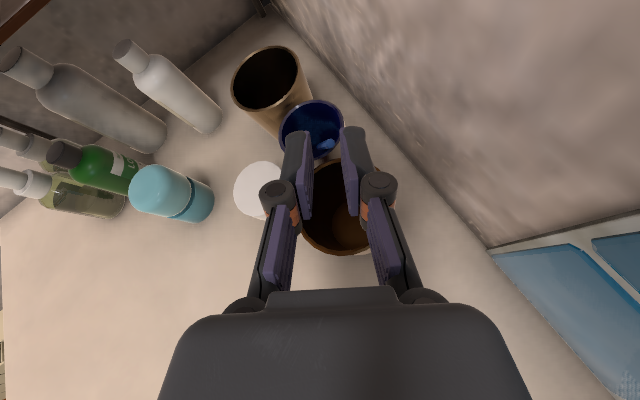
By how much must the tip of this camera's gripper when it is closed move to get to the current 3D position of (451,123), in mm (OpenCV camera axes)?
(67, -22, 1)

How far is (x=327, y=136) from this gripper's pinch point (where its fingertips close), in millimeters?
117

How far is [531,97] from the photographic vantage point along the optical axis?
0.276ft

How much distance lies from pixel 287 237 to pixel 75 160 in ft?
0.848

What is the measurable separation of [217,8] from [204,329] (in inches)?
15.44

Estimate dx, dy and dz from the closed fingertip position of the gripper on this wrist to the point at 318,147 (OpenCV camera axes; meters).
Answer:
(-0.005, -0.027, 0.091)

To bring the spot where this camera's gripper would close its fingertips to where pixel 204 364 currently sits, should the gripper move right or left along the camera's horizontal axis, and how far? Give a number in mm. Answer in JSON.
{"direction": "left", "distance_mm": 27}

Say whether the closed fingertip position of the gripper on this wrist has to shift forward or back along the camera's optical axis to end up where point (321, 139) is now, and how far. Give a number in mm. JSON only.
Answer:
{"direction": "forward", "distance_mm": 113}

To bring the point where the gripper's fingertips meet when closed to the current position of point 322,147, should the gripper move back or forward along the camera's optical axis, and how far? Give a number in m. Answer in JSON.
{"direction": "forward", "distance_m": 0.052}

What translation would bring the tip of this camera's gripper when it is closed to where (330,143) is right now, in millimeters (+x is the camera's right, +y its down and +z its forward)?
(3, -15, 20)

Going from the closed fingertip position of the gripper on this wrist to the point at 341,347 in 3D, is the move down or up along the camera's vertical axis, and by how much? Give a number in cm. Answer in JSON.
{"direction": "down", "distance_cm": 4.9}

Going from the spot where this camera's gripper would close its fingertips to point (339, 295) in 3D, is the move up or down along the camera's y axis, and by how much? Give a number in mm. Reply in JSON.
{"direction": "down", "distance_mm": 43}

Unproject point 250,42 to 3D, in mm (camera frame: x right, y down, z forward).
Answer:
(-91, -207, 331)

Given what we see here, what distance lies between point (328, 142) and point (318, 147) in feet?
0.239

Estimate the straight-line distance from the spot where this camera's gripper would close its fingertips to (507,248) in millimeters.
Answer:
126

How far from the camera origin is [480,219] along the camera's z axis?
18.0 cm

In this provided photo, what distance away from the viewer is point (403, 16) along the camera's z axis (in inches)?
4.58

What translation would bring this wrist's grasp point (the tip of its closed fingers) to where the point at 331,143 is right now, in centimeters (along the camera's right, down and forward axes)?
(0.3, -1.5, 2.0)

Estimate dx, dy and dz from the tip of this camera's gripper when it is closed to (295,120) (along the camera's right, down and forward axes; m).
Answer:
(-0.024, -0.047, 0.078)

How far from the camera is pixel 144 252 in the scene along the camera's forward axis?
0.289 metres
